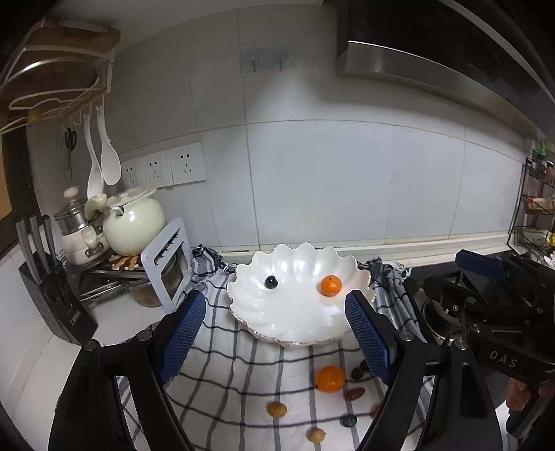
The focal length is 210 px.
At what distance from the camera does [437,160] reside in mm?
408

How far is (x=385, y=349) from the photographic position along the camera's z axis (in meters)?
0.07

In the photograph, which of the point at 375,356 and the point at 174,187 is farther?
the point at 174,187

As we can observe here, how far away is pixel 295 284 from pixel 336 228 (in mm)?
172

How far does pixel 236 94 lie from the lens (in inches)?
14.76

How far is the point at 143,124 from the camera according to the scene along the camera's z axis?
0.40m

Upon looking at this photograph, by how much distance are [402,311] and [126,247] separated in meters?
0.57

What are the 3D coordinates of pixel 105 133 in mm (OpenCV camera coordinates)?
(-361, -218, 308)

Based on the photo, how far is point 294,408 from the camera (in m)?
0.24

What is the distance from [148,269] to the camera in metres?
0.34

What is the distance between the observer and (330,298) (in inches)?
16.93

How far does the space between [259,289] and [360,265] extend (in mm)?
251

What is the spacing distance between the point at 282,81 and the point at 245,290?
1.472 ft

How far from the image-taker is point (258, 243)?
54.8 centimetres

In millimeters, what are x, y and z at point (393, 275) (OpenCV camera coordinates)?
(271, 91, 429)

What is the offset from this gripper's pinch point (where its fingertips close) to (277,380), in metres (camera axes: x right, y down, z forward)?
(0.004, 0.197, 0.154)

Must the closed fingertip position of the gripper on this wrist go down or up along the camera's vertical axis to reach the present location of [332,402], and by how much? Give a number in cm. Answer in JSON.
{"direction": "down", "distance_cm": 21.5}

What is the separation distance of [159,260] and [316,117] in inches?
17.42

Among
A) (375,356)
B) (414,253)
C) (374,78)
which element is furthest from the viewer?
(414,253)

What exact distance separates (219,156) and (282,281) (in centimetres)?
32.1

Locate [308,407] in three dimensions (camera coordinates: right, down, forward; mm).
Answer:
(49, 254, 237)

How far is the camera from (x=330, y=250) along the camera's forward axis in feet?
1.62

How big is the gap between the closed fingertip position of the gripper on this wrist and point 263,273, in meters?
0.36

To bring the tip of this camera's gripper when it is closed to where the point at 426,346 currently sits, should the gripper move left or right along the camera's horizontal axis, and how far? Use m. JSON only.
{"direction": "right", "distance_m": 0.061}

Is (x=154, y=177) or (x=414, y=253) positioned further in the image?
(x=414, y=253)

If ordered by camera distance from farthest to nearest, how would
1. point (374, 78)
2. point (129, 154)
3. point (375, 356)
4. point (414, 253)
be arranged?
point (414, 253)
point (129, 154)
point (374, 78)
point (375, 356)

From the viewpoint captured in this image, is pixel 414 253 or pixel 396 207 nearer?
pixel 396 207
